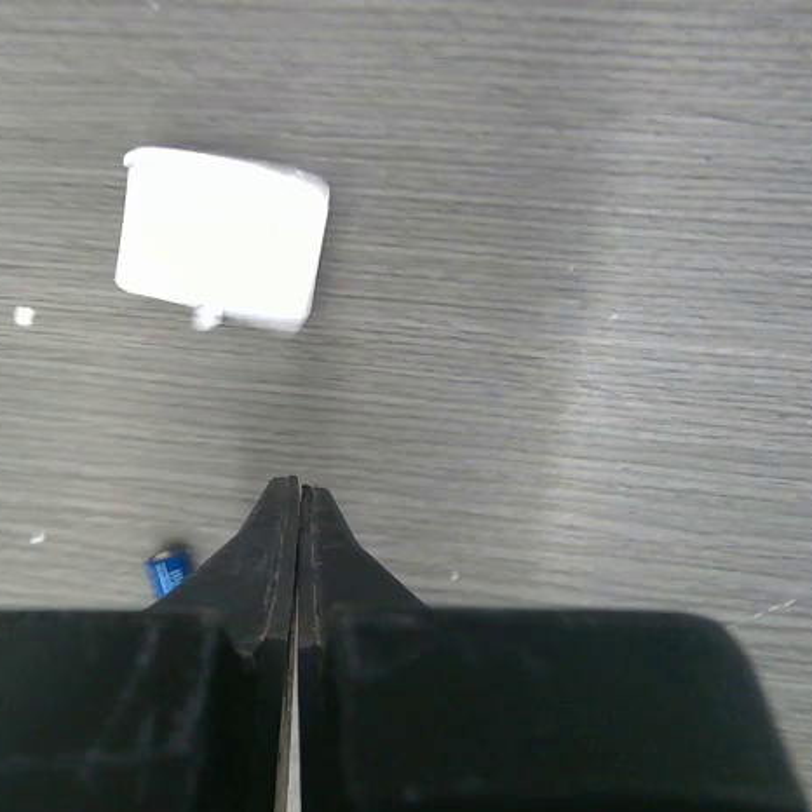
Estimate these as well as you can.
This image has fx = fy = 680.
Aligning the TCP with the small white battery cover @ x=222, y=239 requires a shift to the left.
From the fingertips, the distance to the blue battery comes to 2in.
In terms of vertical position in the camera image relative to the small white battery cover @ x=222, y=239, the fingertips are further down.
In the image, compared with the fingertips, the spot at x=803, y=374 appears higher.
